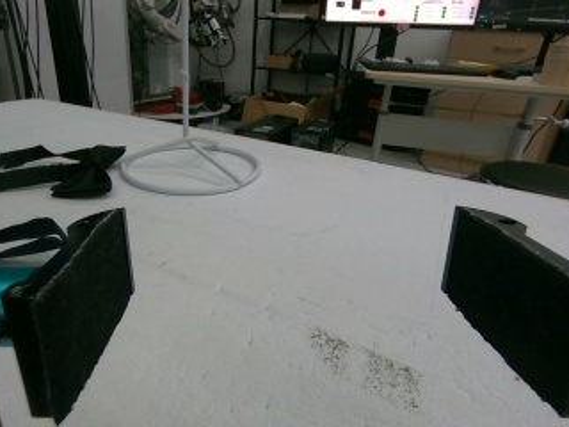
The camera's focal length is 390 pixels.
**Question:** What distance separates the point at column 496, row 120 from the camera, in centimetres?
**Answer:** Approximately 227.0 cm

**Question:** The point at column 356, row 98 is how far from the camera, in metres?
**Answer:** Approximately 2.789 m

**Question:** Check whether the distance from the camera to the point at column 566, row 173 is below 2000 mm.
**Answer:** Yes

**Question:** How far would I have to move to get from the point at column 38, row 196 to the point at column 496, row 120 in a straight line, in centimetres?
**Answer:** Approximately 246.2 cm

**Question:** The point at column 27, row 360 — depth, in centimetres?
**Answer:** Approximately 5.9 cm

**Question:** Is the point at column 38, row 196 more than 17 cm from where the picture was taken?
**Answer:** Yes

